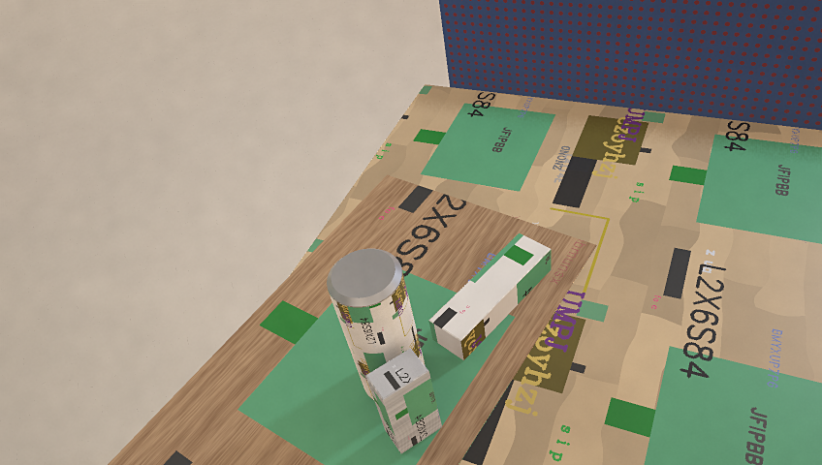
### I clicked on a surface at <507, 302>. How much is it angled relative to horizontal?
90°

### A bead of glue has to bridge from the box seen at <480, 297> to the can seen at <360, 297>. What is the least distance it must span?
0.02 m

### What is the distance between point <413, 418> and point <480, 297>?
0.12 m

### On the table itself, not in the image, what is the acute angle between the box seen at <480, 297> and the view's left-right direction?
47°

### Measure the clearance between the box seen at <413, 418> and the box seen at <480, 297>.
0.05 m

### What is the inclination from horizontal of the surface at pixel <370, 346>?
90°

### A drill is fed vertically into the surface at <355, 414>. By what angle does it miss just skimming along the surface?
90°

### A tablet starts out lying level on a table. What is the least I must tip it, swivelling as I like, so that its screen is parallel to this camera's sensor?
46°

